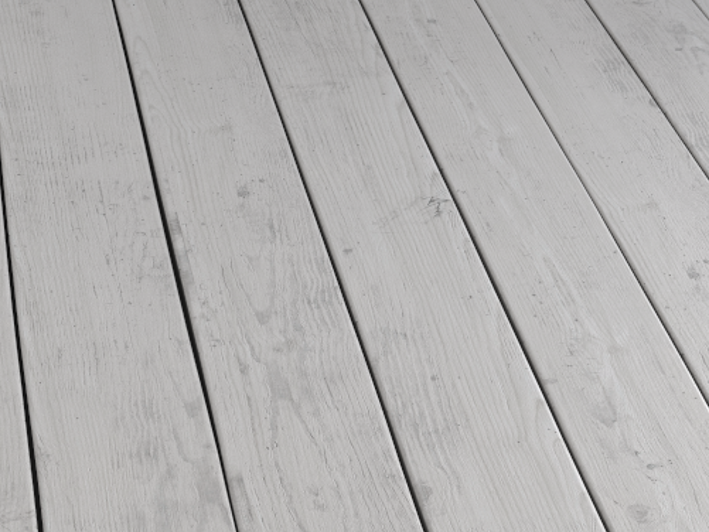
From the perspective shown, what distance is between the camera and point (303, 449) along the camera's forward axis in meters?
1.24

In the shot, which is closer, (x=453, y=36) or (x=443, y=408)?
(x=443, y=408)

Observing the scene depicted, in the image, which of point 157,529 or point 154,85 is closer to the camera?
point 157,529

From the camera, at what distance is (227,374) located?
129 cm

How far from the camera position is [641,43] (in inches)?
70.8

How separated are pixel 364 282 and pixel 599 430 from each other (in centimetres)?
30

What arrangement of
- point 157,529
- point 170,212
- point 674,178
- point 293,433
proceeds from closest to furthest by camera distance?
1. point 157,529
2. point 293,433
3. point 170,212
4. point 674,178

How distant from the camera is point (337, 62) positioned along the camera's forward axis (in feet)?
5.52

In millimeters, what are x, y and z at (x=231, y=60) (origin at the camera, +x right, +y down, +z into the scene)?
(-164, -274, 1660)

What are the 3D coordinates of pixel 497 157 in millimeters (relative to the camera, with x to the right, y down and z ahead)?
(181, -137, 1584)

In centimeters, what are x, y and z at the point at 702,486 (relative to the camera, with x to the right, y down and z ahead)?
(35, 22, 127)

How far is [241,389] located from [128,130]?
1.38 feet

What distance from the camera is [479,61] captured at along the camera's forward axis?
5.66 ft

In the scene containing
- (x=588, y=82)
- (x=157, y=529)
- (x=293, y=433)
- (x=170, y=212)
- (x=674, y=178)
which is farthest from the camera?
(x=588, y=82)

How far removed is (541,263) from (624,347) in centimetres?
14

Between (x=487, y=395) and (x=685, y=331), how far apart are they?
0.85ft

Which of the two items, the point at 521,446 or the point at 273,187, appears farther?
the point at 273,187

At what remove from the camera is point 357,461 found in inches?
48.8

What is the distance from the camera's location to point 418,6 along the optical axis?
1801mm

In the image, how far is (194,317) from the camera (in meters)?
1.34

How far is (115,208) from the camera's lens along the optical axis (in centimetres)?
145

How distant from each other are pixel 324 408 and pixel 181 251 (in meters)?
0.26

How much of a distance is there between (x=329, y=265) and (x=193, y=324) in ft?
0.58
